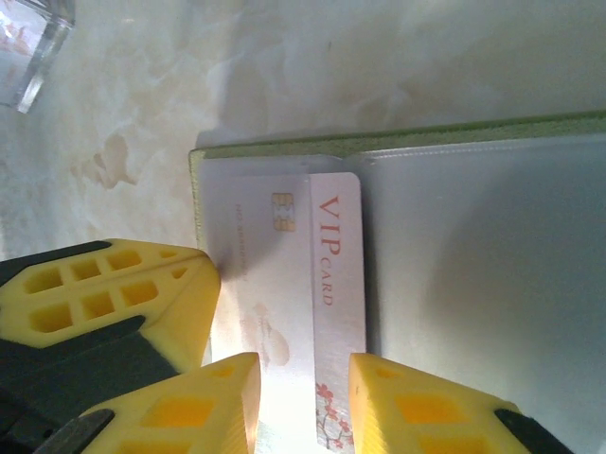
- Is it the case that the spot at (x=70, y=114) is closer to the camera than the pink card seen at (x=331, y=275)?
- nope
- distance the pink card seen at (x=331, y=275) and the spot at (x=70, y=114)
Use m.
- Estimated: 0.200 metres.
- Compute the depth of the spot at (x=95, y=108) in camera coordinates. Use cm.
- Roughly 19.8 centimetres from the viewpoint.
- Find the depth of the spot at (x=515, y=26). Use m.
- About 0.077 metres from the camera.
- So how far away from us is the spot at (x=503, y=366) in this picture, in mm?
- Depth: 86 millimetres.
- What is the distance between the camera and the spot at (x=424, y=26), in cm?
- Its depth is about 8.8 centimetres.
